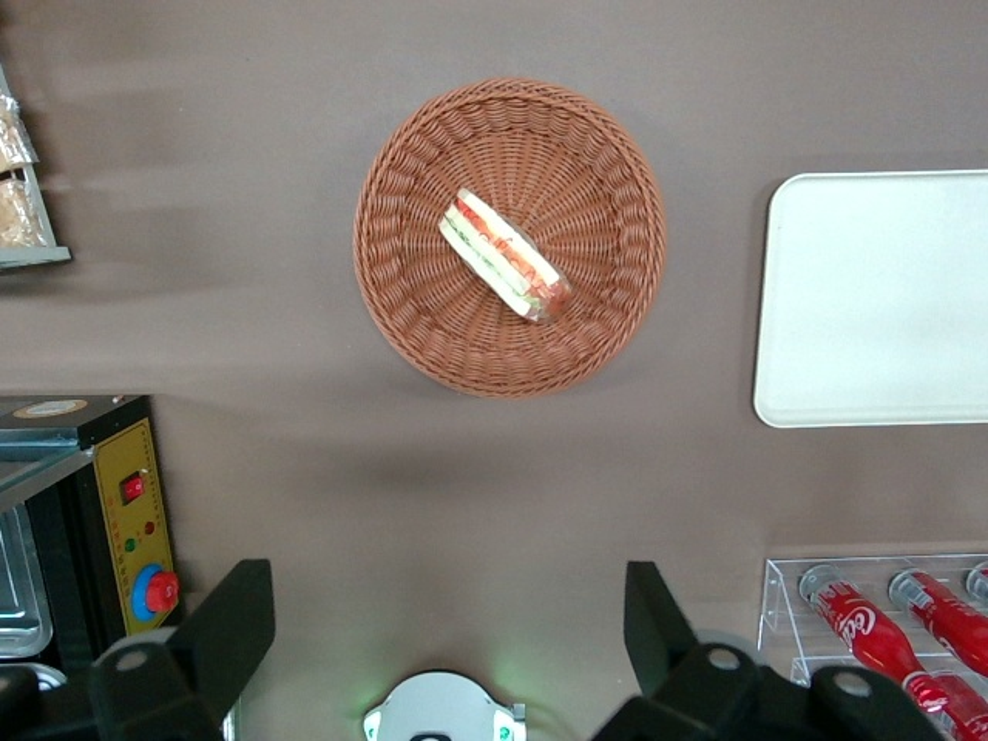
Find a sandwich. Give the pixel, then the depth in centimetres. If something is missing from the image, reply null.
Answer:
(504, 255), 52.2 centimeters
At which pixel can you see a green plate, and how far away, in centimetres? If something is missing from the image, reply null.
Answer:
null
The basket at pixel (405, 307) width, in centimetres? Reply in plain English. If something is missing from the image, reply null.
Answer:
29.3 centimeters or so.
